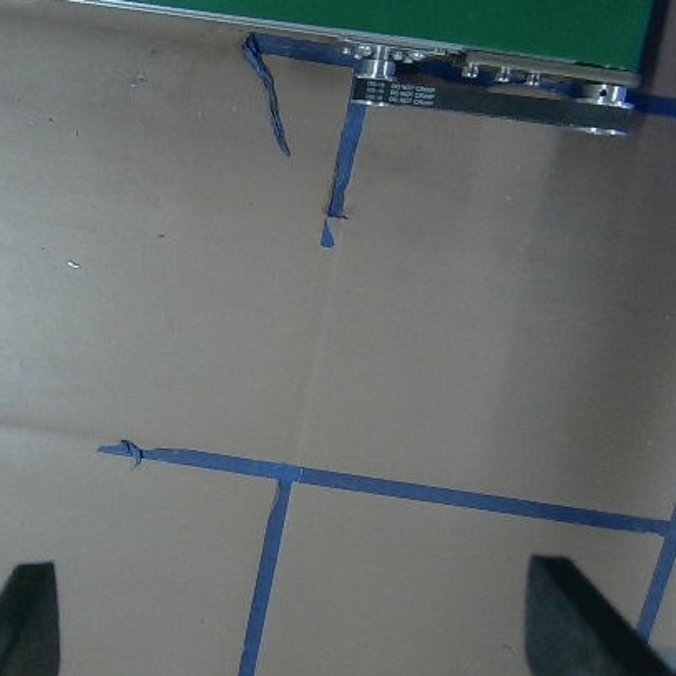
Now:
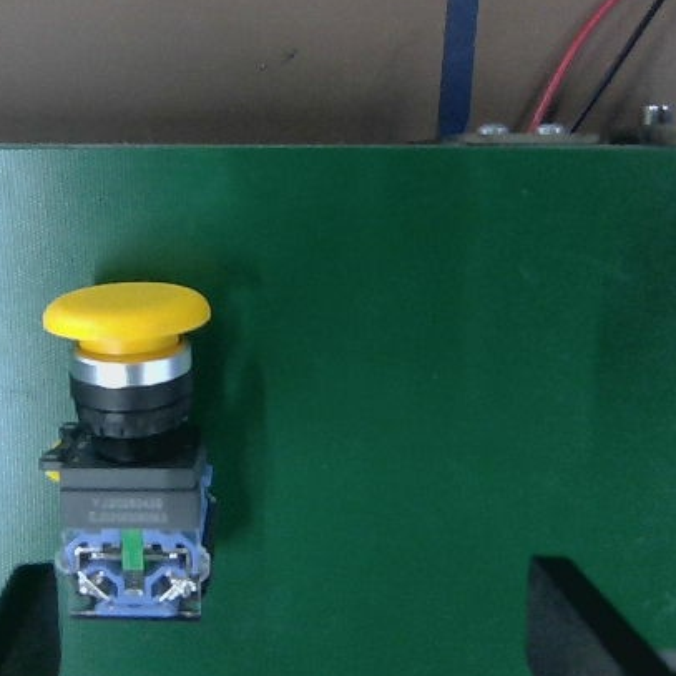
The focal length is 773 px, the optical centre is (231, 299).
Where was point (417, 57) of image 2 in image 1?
out of view
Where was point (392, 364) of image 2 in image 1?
out of view
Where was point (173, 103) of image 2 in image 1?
out of view
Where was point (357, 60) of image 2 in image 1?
out of view
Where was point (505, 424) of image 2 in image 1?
out of view
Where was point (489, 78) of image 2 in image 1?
out of view
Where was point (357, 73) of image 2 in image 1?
out of view
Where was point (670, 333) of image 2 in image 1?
out of view
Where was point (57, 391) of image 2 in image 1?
out of view
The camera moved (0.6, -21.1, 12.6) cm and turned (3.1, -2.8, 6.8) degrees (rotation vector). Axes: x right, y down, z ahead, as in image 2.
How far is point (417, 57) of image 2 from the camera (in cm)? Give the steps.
Match in image 1: out of view, so can't triangulate
Estimated depth: about 25.3 cm
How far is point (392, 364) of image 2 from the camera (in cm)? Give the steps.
Match in image 1: out of view, so can't triangulate
Estimated depth: about 20.0 cm
